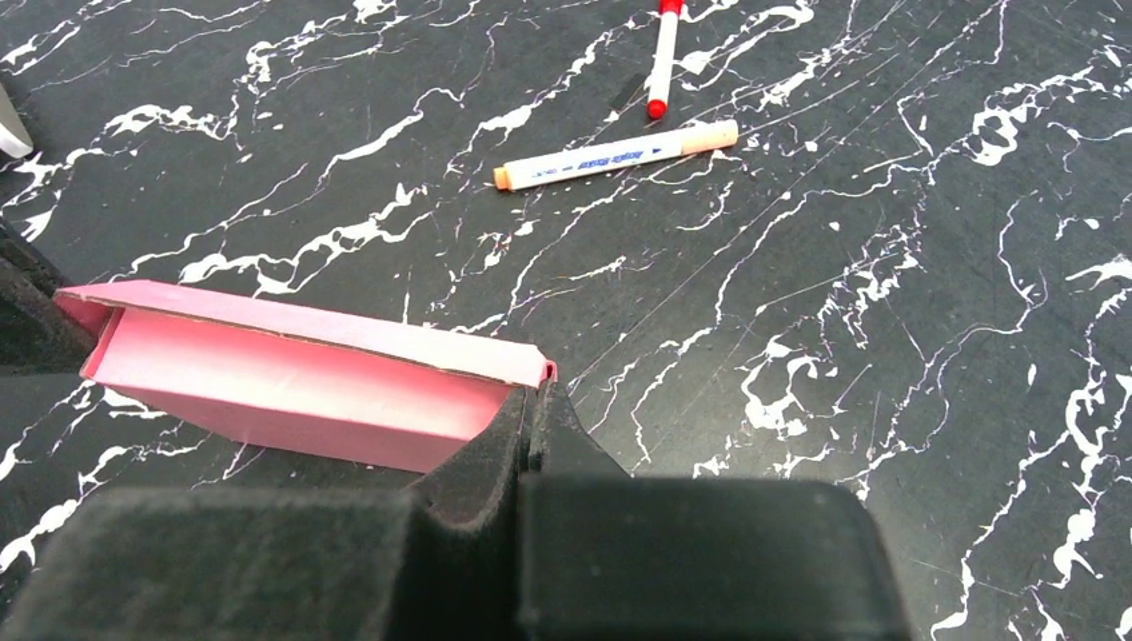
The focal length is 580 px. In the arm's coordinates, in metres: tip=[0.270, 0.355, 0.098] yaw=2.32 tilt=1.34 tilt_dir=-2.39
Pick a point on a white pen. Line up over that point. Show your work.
White pen: pixel (551, 167)
Spot straight below the gripper: (547, 469)
Gap right in the image ~ 0.002 m
Gap up in the image ~ 0.139 m
Image right, in the arm's axes = (cos(yaw), sin(yaw)) = (cos(2.32), sin(2.32)) = (-0.681, 0.732)
Image up, in the arm's axes = (-sin(yaw), cos(yaw)) = (-0.732, -0.681)
Move = gap right * image right + gap up * image up = 0.002 * (-0.681, 0.732) + 0.139 * (-0.732, -0.681) = (-0.103, -0.093) m
Goal = tip + move = (0.270, 0.355) + (-0.103, -0.093) = (0.167, 0.262) m
Distance to move = sqrt((-0.103)**2 + (-0.093)**2) = 0.139 m
Lined up before moving (within 0.02 m)? 0.139 >= 0.02, so no
